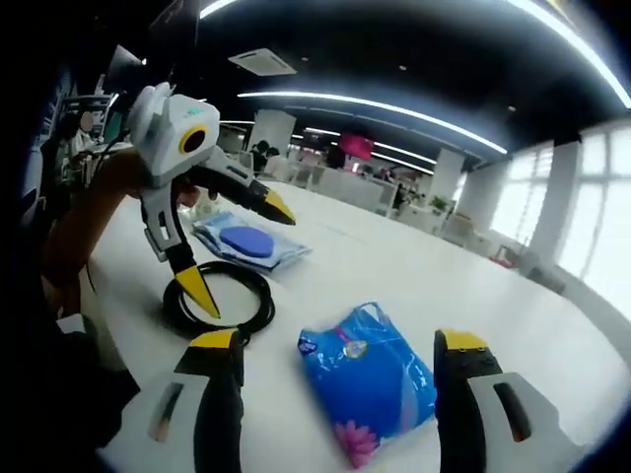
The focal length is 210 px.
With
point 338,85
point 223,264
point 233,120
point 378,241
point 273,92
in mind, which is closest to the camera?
point 223,264

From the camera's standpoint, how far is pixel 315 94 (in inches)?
140.48

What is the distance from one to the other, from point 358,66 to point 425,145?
10.810 ft

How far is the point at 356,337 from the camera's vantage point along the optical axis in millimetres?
157

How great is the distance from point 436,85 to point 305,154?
2.695 metres

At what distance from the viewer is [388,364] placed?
0.125m

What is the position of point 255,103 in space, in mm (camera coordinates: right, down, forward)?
(-2099, -3555, 4341)

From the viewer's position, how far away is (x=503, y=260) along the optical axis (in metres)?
2.070

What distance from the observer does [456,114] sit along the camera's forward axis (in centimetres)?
280.7

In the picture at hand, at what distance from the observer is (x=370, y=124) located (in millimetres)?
4859

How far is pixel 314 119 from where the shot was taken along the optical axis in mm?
4832

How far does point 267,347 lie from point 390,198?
2624 millimetres

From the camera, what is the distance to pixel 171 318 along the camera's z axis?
5.60 inches

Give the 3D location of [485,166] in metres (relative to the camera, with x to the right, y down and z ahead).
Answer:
(4.317, -2.142, 4.669)

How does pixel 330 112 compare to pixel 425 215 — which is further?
pixel 330 112

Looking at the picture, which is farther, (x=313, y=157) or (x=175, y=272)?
(x=313, y=157)

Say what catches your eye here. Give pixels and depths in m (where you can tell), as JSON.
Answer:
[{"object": "bag", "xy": [370, 379], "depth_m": 0.118}, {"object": "flat pack", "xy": [246, 241], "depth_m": 0.331}, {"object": "black cable", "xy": [219, 296]}]

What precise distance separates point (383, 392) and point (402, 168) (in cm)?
575.7
